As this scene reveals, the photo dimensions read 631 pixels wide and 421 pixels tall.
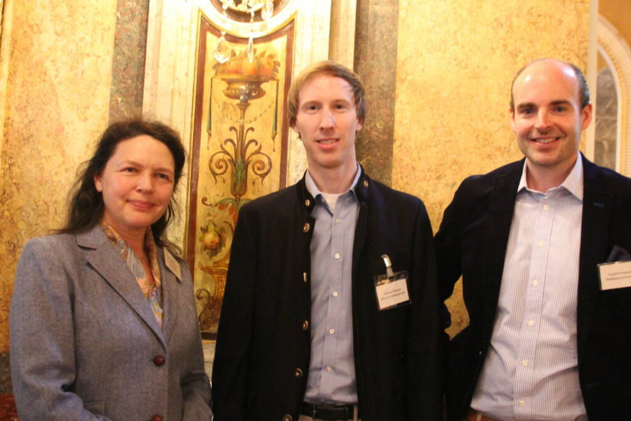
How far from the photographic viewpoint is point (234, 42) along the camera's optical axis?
2463mm

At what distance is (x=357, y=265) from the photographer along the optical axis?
1698 millimetres

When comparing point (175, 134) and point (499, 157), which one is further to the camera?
point (499, 157)

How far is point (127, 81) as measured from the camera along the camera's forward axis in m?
2.54

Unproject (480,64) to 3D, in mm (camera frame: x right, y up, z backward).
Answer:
(681, 604, -2411)

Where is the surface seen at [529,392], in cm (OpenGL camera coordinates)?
(59, -50, -163)

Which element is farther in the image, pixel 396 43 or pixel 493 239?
pixel 396 43

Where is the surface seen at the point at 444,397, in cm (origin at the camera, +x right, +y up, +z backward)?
(44, -64, -205)

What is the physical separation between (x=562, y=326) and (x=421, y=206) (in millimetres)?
528

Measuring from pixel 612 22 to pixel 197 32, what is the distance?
4.99 metres

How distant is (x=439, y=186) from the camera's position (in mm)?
2435

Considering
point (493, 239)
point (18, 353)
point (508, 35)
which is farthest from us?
point (508, 35)

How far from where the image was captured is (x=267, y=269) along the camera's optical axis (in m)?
1.74

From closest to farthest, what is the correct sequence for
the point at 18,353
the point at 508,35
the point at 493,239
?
the point at 18,353, the point at 493,239, the point at 508,35

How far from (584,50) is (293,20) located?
3.95 ft

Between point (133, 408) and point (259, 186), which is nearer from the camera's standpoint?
point (133, 408)

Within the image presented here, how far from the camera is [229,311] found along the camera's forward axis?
1.76 metres

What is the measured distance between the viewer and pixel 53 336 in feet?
4.87

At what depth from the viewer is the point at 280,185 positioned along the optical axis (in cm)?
245

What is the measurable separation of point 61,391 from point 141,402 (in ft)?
0.67

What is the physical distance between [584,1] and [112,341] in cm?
218

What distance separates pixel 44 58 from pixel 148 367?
1.61 m

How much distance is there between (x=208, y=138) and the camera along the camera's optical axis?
8.12ft
